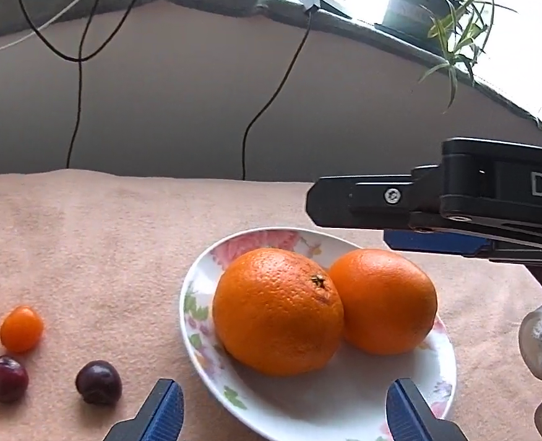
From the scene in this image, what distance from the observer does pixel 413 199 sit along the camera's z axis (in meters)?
0.113

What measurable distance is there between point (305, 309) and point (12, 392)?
0.521 ft

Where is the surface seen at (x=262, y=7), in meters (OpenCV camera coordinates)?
(-0.012, -0.266, 0.420)

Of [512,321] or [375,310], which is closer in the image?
[375,310]

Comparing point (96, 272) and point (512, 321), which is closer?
point (96, 272)

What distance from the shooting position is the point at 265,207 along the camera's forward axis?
365mm

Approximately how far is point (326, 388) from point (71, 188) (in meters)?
0.266

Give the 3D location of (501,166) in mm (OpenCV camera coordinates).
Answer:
(56, -16, 81)

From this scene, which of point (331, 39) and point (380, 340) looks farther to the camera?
point (331, 39)

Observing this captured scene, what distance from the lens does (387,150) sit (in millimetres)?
607

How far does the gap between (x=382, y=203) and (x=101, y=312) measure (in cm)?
17.9

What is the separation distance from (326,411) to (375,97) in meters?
0.480

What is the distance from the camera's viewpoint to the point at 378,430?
17.2 centimetres

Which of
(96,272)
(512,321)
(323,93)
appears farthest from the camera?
(323,93)

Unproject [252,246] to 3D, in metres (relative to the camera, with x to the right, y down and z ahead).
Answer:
(-0.013, 0.018, 0.267)

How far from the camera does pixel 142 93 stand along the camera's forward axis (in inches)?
17.02

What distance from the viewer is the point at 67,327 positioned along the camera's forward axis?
19.8 cm

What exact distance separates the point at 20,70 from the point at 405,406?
0.492 metres

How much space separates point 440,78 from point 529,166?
571 millimetres

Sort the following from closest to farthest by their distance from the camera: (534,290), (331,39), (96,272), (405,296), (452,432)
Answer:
(452,432) → (405,296) → (96,272) → (534,290) → (331,39)

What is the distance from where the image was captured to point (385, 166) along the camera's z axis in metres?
0.627

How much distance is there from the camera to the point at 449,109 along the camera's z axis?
0.602 meters

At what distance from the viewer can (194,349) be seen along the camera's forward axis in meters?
0.176
